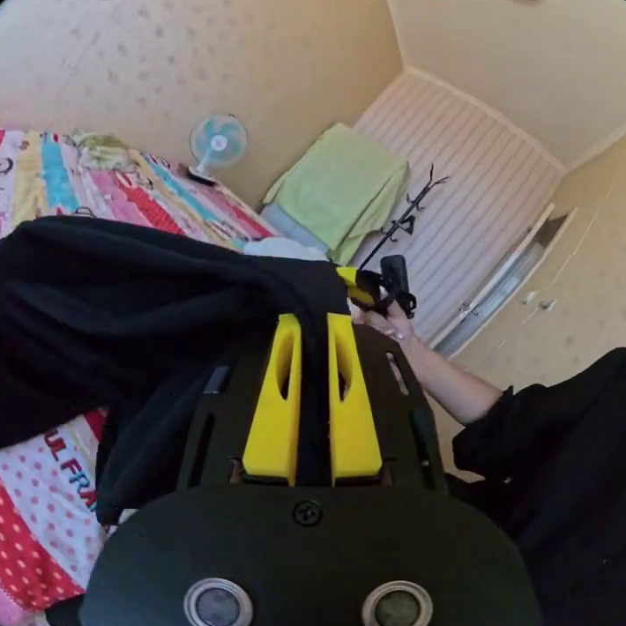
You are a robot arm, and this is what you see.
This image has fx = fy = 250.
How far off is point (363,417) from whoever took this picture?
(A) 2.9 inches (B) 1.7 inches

A

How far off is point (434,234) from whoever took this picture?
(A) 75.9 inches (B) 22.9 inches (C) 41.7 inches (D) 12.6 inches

A

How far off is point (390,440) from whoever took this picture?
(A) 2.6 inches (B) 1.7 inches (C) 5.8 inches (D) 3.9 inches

A

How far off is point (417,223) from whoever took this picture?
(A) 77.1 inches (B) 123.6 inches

A

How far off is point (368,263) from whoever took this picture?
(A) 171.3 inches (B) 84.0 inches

B

